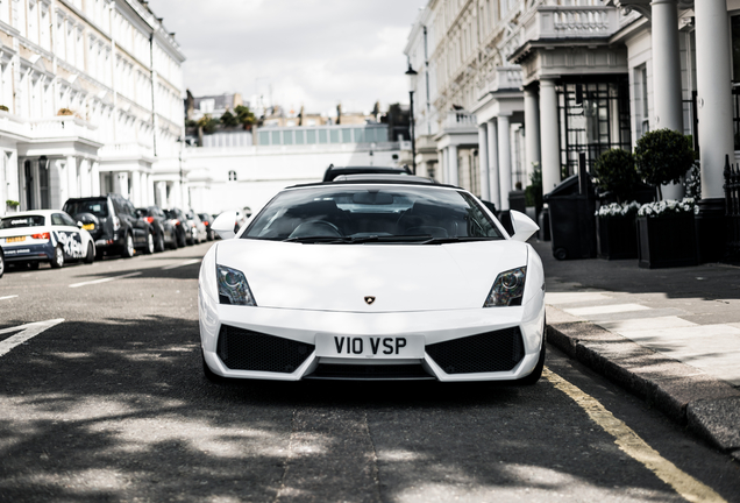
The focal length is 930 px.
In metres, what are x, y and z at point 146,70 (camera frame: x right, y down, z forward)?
(-17.38, -14.04, 71.81)

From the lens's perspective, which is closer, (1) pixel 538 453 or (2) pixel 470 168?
(1) pixel 538 453

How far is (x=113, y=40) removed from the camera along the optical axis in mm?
60375

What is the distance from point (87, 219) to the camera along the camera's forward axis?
2692cm

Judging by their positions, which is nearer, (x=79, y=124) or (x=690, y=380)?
(x=690, y=380)

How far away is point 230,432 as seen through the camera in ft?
15.5

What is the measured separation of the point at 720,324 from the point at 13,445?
18.4 ft

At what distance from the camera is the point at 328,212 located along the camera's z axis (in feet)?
21.7

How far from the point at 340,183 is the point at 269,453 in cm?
331

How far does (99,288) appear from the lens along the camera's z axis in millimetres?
14234

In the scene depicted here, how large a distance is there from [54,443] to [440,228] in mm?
3002

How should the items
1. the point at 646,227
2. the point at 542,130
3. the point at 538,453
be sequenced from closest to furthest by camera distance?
the point at 538,453 → the point at 646,227 → the point at 542,130

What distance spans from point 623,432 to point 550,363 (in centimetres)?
221

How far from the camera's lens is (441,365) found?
516 cm

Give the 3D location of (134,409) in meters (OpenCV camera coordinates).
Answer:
(-1.35, 0.91, 5.32)

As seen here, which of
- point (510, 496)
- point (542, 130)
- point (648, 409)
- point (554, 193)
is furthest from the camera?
point (542, 130)

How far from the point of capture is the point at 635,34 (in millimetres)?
22109

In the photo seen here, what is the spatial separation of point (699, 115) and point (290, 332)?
10.7m

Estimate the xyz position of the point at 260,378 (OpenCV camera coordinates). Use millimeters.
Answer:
(-622, 721, 5238)

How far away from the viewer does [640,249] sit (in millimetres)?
14086

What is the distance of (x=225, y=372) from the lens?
17.4 ft

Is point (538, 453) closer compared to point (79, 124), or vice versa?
point (538, 453)

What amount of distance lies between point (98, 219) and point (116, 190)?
29.6 m
